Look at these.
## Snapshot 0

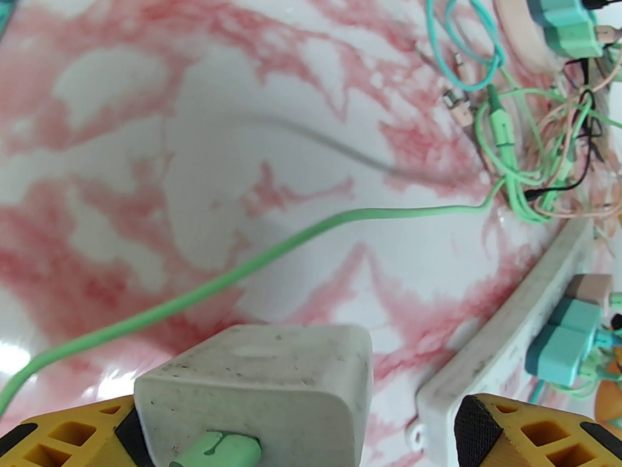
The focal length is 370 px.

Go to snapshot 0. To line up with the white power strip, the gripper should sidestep right.
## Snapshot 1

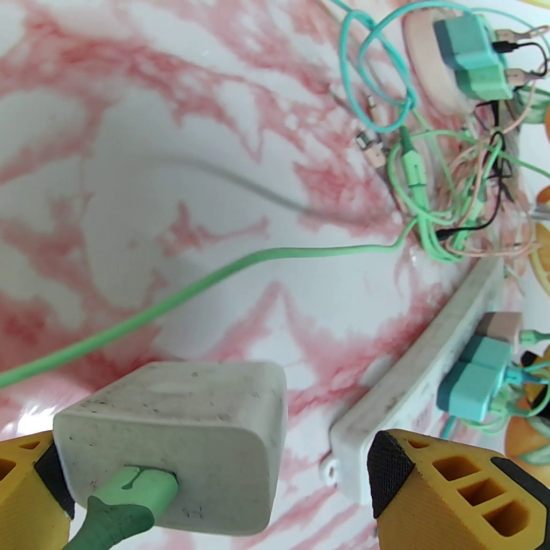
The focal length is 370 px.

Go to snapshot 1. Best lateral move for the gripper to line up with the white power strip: right.
